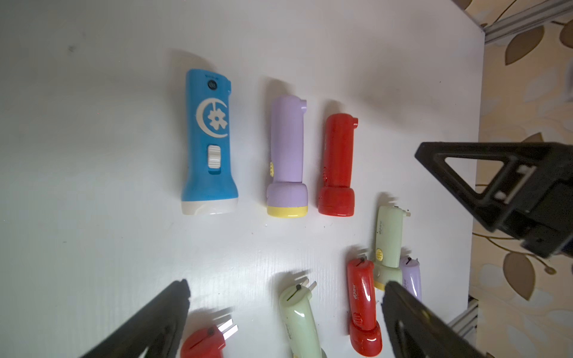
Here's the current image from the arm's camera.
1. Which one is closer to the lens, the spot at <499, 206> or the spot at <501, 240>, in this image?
The spot at <499, 206>
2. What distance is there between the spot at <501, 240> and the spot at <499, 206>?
About 0.618 m
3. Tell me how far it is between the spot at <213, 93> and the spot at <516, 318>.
About 0.885 m
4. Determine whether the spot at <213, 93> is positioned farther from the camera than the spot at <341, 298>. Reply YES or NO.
NO
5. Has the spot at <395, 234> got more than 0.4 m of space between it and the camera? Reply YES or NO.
NO
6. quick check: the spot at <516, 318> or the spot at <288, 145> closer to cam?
The spot at <288, 145>
